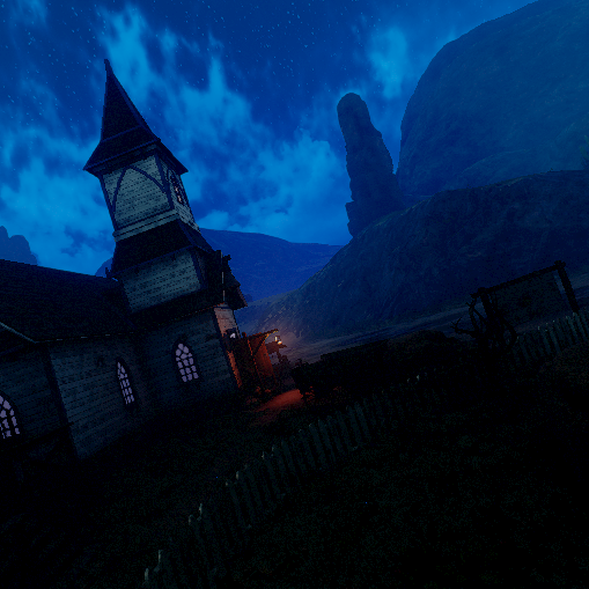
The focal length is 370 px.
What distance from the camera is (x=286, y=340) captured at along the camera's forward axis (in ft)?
183

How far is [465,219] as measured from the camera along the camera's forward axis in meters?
42.0

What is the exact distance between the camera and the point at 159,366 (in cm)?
1703

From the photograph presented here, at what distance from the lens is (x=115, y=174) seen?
18143 mm

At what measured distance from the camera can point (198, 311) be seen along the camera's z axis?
1630cm

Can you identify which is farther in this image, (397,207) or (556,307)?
(397,207)

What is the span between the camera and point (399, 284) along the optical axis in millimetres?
43614

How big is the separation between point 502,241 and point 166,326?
107ft

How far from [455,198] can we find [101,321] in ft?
140

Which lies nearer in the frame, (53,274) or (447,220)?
(53,274)

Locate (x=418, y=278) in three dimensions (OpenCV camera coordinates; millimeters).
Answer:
(13327, -1692, 41214)

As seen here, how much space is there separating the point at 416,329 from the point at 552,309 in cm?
1516

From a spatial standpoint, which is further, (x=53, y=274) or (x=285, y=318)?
(x=285, y=318)

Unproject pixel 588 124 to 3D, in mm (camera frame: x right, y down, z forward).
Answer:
(45349, -26235, 61576)

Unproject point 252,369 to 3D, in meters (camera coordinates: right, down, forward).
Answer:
(-2.06, 3.70, 17.94)

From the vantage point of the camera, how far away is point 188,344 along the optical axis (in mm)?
16957

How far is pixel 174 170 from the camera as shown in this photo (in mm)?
20287

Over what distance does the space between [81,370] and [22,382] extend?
1.80 metres

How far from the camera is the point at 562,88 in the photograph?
83087 millimetres

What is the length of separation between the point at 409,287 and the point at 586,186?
58.0 feet

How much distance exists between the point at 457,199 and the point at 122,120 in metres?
38.4

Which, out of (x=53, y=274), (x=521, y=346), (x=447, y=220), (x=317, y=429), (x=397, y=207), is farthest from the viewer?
(x=397, y=207)

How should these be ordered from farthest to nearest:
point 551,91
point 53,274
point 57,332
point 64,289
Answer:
point 551,91, point 53,274, point 64,289, point 57,332
